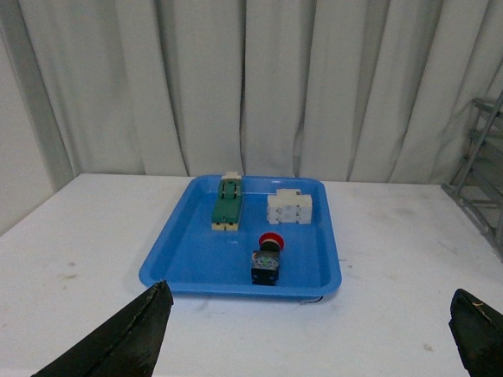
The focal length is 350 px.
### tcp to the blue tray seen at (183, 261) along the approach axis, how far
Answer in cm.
Roughly 33.2 centimeters

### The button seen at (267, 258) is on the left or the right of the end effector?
Left

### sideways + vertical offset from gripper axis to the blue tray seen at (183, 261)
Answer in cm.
Left by 14.3 centimeters, then down by 24.9 centimeters

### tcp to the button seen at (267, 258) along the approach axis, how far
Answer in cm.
Roughly 29.7 centimeters

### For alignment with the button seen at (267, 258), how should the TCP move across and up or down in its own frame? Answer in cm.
Left by 1.8 centimeters, then down by 21.7 centimeters

